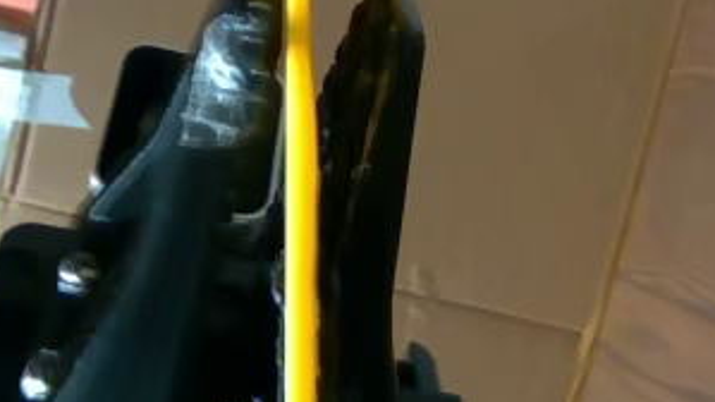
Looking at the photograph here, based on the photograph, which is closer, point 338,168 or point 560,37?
point 338,168

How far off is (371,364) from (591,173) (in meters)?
0.725

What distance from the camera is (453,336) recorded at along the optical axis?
781 mm

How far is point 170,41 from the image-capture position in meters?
0.730

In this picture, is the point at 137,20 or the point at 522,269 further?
the point at 522,269

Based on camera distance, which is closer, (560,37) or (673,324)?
(673,324)

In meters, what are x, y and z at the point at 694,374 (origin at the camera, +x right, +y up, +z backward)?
(0.249, -0.129, -0.606)

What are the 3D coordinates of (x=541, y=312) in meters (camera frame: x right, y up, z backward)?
(0.179, -0.110, -0.791)

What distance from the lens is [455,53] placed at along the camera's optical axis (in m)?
0.756

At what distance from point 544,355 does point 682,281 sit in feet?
0.600

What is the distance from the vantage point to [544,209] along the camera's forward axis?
0.780 m

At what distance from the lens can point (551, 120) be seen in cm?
77.1

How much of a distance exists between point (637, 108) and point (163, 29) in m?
0.463

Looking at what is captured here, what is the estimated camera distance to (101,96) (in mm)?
729

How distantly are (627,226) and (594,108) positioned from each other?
11.7cm

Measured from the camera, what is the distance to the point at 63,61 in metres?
0.722

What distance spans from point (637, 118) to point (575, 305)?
0.192 metres

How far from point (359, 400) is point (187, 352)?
0.068ft

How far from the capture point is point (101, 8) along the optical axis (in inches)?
28.39

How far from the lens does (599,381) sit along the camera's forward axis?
0.755 meters

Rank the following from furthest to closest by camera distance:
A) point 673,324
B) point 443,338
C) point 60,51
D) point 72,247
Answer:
point 443,338 > point 60,51 > point 673,324 > point 72,247

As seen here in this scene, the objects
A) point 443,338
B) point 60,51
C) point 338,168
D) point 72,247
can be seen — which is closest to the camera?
point 338,168

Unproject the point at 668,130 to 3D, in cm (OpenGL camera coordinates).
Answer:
(28.2, 6.5, -74.1)
